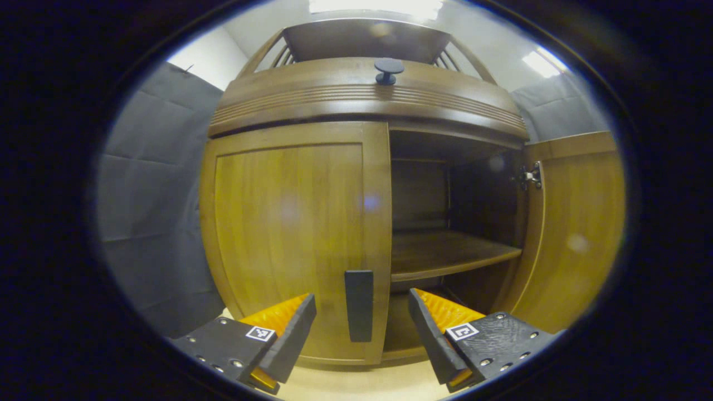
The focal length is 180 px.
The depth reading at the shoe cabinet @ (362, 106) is 7.3 inches.
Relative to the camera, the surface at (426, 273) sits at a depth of 8.3 inches.
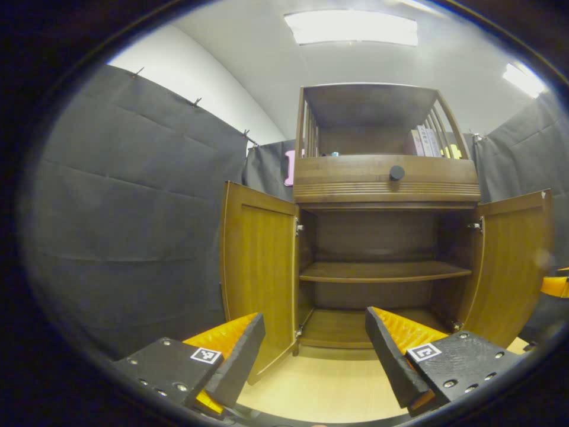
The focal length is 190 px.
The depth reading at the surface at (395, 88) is 15.7 inches.
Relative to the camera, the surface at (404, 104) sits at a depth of 18.0 inches.
